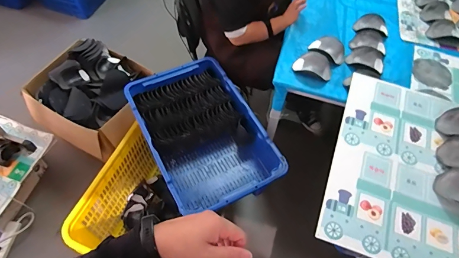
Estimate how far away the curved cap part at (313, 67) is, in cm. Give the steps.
Opposite edges: (292, 63), (331, 75)
Actual size ≈ 15.0 cm
Size in the image = sqrt((331 - 292)^2 + (75 - 63)^2) = 41 px
Focal length ≈ 330 px
Distance = focal length * actual size / size in the image = 330 * 15.0 / 41 = 120.7 cm
